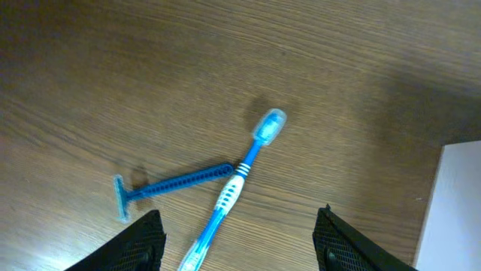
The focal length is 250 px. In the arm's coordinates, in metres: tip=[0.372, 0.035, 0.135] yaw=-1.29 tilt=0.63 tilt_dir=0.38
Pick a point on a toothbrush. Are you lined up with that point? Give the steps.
Toothbrush: at (239, 181)
Spot straight below the gripper: (249, 195)
Error right in the picture ~ -0.009 m
Error up in the picture ~ 0.014 m
Picture right, in the arm's axes = (cos(yaw), sin(yaw)) = (cos(-1.29), sin(-1.29)) = (0.277, -0.961)
Picture up, in the arm's axes = (-sin(yaw), cos(yaw)) = (0.961, 0.277)
Move = error right * picture right + error up * picture up = -0.009 * (0.277, -0.961) + 0.014 * (0.961, 0.277) = (0.011, 0.013) m
New position = tip + move = (0.372, 0.035) + (0.011, 0.013) = (0.383, 0.048) m
Length of the move = sqrt(0.011**2 + 0.013**2) = 0.017 m
Lined up (within 0.02 m)? 0.017 < 0.02, so yes
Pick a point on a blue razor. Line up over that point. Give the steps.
Blue razor: at (176, 183)
Spot straight below the gripper: (249, 195)
Error right in the picture ~ -0.072 m
Error up in the picture ~ 0.011 m
Picture right, in the arm's axes = (cos(yaw), sin(yaw)) = (cos(-1.29), sin(-1.29)) = (0.277, -0.961)
Picture up, in the arm's axes = (-sin(yaw), cos(yaw)) = (0.961, 0.277)
Move = error right * picture right + error up * picture up = -0.072 * (0.277, -0.961) + 0.011 * (0.961, 0.277) = (-0.009, 0.072) m
New position = tip + move = (0.372, 0.035) + (-0.009, 0.072) = (0.363, 0.107) m
Length of the move = sqrt((-0.009)**2 + 0.072**2) = 0.073 m
Lined up before moving (within 0.02 m)? 0.073 >= 0.02, so no
